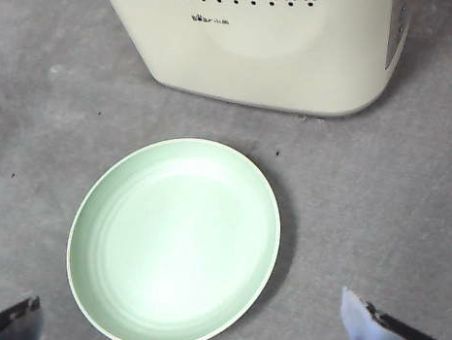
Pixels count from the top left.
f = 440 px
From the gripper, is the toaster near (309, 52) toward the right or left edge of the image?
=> right
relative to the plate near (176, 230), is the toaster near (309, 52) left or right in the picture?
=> right
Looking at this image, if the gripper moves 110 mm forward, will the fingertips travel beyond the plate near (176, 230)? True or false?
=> false
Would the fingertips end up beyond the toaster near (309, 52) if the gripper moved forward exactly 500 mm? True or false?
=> true
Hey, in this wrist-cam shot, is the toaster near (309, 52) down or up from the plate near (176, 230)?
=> up
